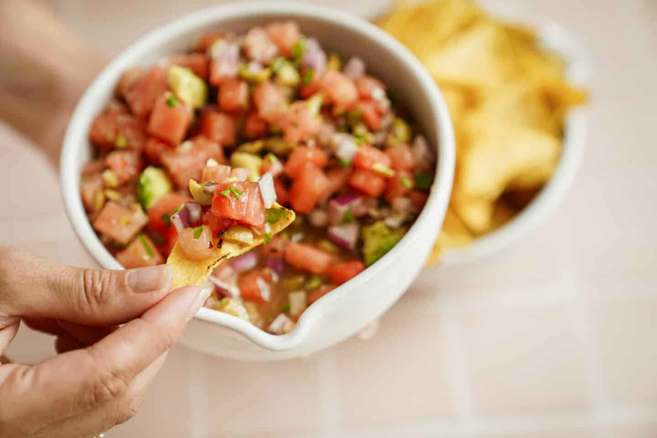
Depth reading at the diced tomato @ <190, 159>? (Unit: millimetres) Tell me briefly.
Around 357 mm.
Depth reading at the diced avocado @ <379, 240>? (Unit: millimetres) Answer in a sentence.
Its depth is about 351 mm.
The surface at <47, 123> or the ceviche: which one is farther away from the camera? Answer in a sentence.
It would be the surface at <47, 123>.
